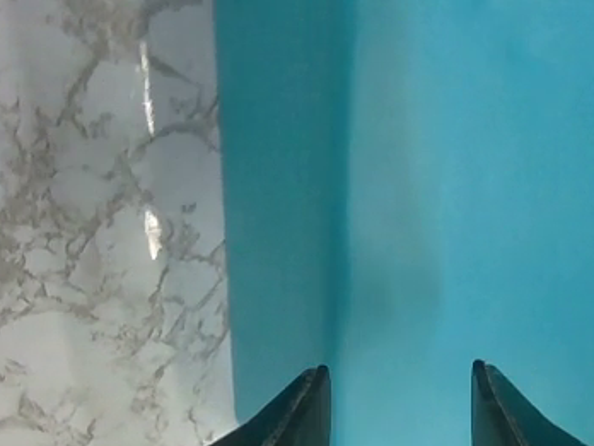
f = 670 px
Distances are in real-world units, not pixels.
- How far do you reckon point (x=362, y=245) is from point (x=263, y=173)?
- From point (x=362, y=245) to point (x=263, y=173) it is 36 millimeters.
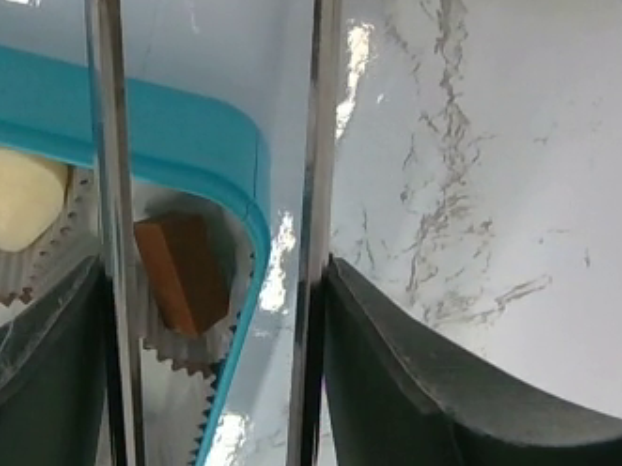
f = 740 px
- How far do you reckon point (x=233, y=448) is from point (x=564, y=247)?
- From point (x=233, y=448) to point (x=564, y=247) it is 138 millimeters.
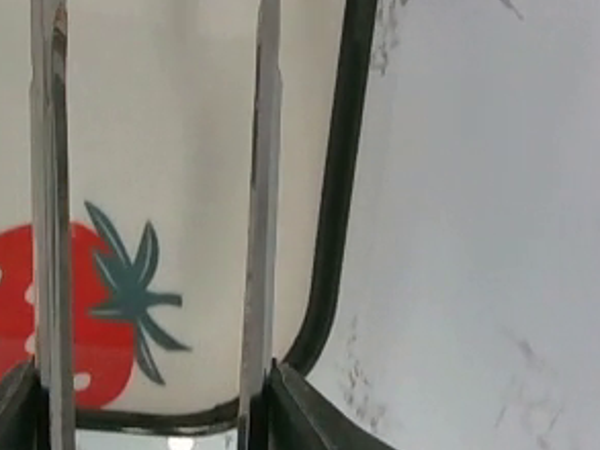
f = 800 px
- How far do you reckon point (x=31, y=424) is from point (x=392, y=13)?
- From point (x=31, y=424) to point (x=392, y=13) it is 181 millimeters.
